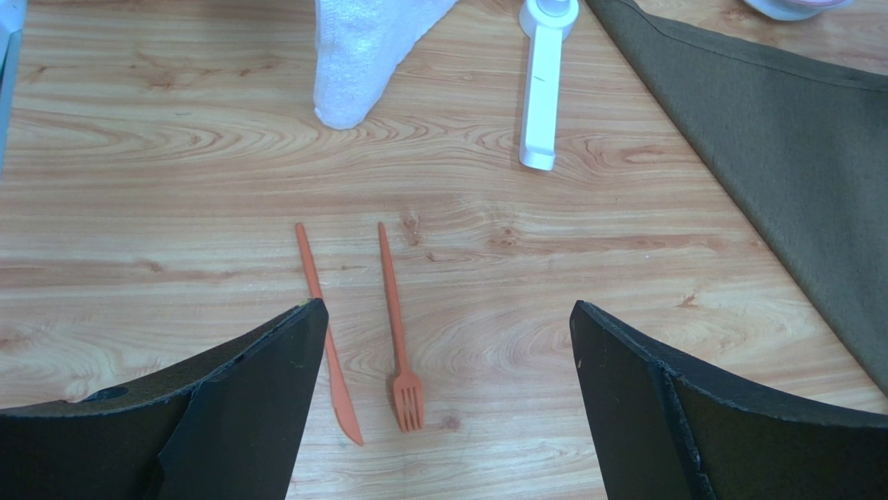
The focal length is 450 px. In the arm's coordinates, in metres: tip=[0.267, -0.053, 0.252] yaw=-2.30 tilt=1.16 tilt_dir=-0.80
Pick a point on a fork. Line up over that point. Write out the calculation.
Fork: at (397, 323)
Going straight down, the gripper lands at: (397, 354)
Gap right in the image ≈ -0.002 m
Gap up in the image ≈ 0.025 m
Image right, in the arm's axes = (cos(yaw), sin(yaw)) = (cos(-2.30), sin(-2.30)) = (-0.666, -0.746)
Image up, in the arm's axes = (-sin(yaw), cos(yaw)) = (0.746, -0.666)
Move = gap right × image right + gap up × image up = -0.002 × (-0.666, -0.746) + 0.025 × (0.746, -0.666) = (0.020, -0.015) m
Target = tip + move = (0.267, -0.053) + (0.020, -0.015) = (0.287, -0.068) m
Length of the move = √(0.020² + (-0.015)²) = 0.025 m
Lined up already (within 0.02 m)? 0.025 ≥ 0.02, so no
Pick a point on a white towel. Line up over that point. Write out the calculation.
White towel: at (365, 52)
Going straight down, the gripper lands at: (397, 354)
Gap right in the image ≈ -0.040 m
Gap up in the image ≈ 0.188 m
Image right, in the arm's axes = (cos(yaw), sin(yaw)) = (cos(-2.30), sin(-2.30)) = (-0.666, -0.746)
Image up, in the arm's axes = (-sin(yaw), cos(yaw)) = (0.746, -0.666)
Move = gap right × image right + gap up × image up = -0.040 × (-0.666, -0.746) + 0.188 × (0.746, -0.666) = (0.167, -0.095) m
Target = tip + move = (0.267, -0.053) + (0.167, -0.095) = (0.434, -0.148) m
Length of the move = √(0.167² + (-0.095)²) = 0.192 m
Lined up already (within 0.02 m)? 0.192 ≥ 0.02, so no
